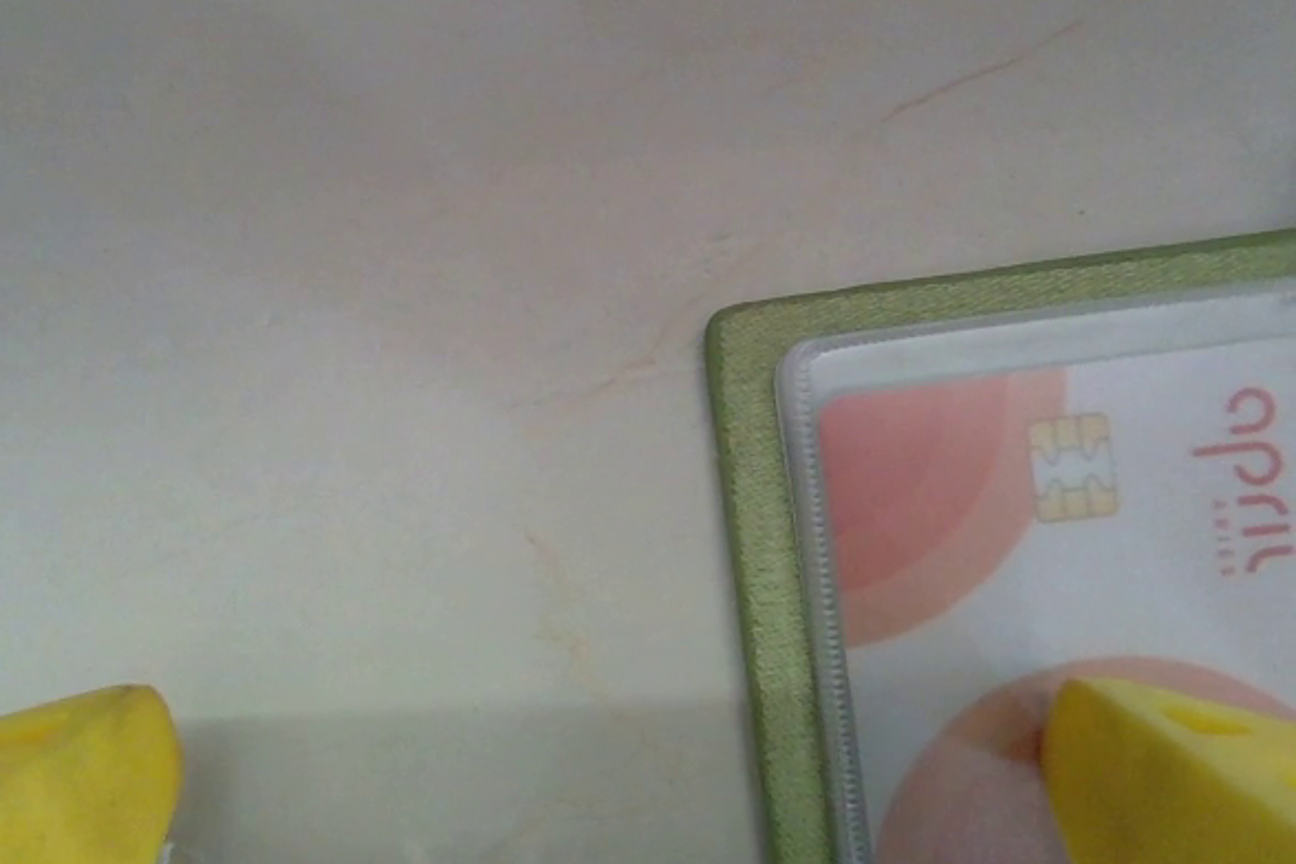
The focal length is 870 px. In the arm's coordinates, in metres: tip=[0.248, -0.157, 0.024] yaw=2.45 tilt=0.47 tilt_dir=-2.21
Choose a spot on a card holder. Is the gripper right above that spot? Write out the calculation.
Card holder: pixel (752, 607)
Spot straight below the gripper: (608, 699)
Gap right in the picture ≈ 0.017 m
Gap up in the picture ≈ 0.010 m
Picture right, in the arm's axes = (cos(yaw), sin(yaw)) = (cos(2.45), sin(2.45)) = (-0.770, 0.638)
Picture up, in the arm's axes = (-sin(yaw), cos(yaw)) = (-0.638, -0.770)
Move = gap right * picture right + gap up * picture up = 0.017 * (-0.770, 0.638) + 0.010 * (-0.638, -0.770) = (-0.019, 0.003) m
New position = tip + move = (0.248, -0.157) + (-0.019, 0.003) = (0.229, -0.154) m
Distance to move = sqrt((-0.019)^2 + 0.003^2) = 0.019 m
Lined up (within 0.02 m)? 0.019 < 0.02, so yes
